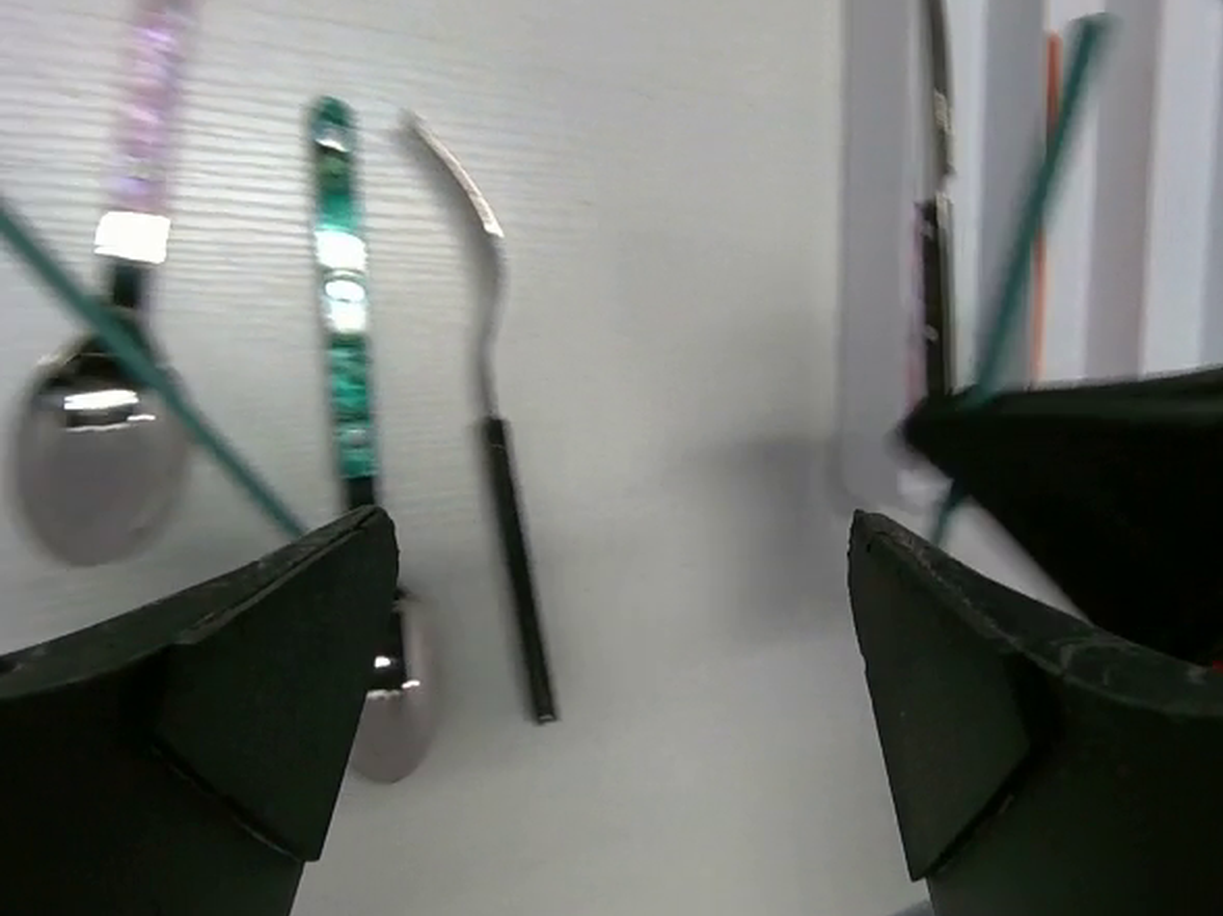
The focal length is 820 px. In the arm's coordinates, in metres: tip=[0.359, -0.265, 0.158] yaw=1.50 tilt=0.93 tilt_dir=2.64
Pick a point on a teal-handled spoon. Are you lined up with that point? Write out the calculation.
Teal-handled spoon: pixel (345, 366)
Where the gripper would land if it went straight down: (427, 459)
Error right in the picture ≈ -0.027 m
Error up in the picture ≈ 0.030 m
Picture right, in the arm's axes = (cos(yaw), sin(yaw)) = (cos(1.50), sin(1.50)) = (0.071, 0.997)
Picture up, in the arm's axes = (-sin(yaw), cos(yaw)) = (-0.997, 0.071)
Move = error right × picture right + error up × picture up = -0.027 × (0.071, 0.997) + 0.030 × (-0.997, 0.071) = (-0.032, -0.025) m
Goal = tip + move = (0.359, -0.265) + (-0.032, -0.025) = (0.327, -0.290) m
Distance to move = √((-0.032)² + (-0.025)²) = 0.041 m
Lined up (within 0.02 m)? 0.041 ≥ 0.02, so no
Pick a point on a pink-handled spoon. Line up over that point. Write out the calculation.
Pink-handled spoon: pixel (96, 466)
Where the gripper would land if it went straight down: (427, 459)
Error right in the picture ≈ -0.091 m
Error up in the picture ≈ 0.004 m
Picture right, in the arm's axes = (cos(yaw), sin(yaw)) = (cos(1.50), sin(1.50)) = (0.071, 0.997)
Picture up, in the arm's axes = (-sin(yaw), cos(yaw)) = (-0.997, 0.071)
Move = error right × picture right + error up × picture up = -0.091 × (0.071, 0.997) + 0.004 × (-0.997, 0.071) = (-0.010, -0.090) m
Goal = tip + move = (0.359, -0.265) + (-0.010, -0.090) = (0.349, -0.355) m
Distance to move = √((-0.010)² + (-0.090)²) = 0.091 m
Already lined up (within 0.02 m)? 0.091 ≥ 0.02, so no
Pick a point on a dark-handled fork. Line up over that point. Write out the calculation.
Dark-handled fork: pixel (499, 470)
Where the gripper would land if it went straight down: (427, 459)
Error right in the picture ≈ 0.022 m
Error up in the picture ≈ -0.004 m
Picture right, in the arm's axes = (cos(yaw), sin(yaw)) = (cos(1.50), sin(1.50)) = (0.071, 0.997)
Picture up, in the arm's axes = (-sin(yaw), cos(yaw)) = (-0.997, 0.071)
Move = error right × picture right + error up × picture up = 0.022 × (0.071, 0.997) + (-0.004) × (-0.997, 0.071) = (0.006, 0.022) m
Goal = tip + move = (0.359, -0.265) + (0.006, 0.022) = (0.365, -0.243) m
Distance to move = √(0.006² + 0.022²) = 0.023 m
Already lined up (within 0.02 m)? 0.023 ≥ 0.02, so no
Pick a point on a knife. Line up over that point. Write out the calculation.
Knife: pixel (935, 179)
Where the gripper would land if it went straight down: (427, 459)
Error right in the picture ≈ 0.221 m
Error up in the picture ≈ 0.115 m
Picture right, in the arm's axes = (cos(yaw), sin(yaw)) = (cos(1.50), sin(1.50)) = (0.071, 0.997)
Picture up, in the arm's axes = (-sin(yaw), cos(yaw)) = (-0.997, 0.071)
Move = error right × picture right + error up × picture up = 0.221 × (0.071, 0.997) + 0.115 × (-0.997, 0.071) = (-0.099, 0.229) m
Goal = tip + move = (0.359, -0.265) + (-0.099, 0.229) = (0.260, -0.036) m
Distance to move = √((-0.099)² + 0.229²) = 0.249 m
Already lined up (within 0.02 m)? 0.249 ≥ 0.02, so no
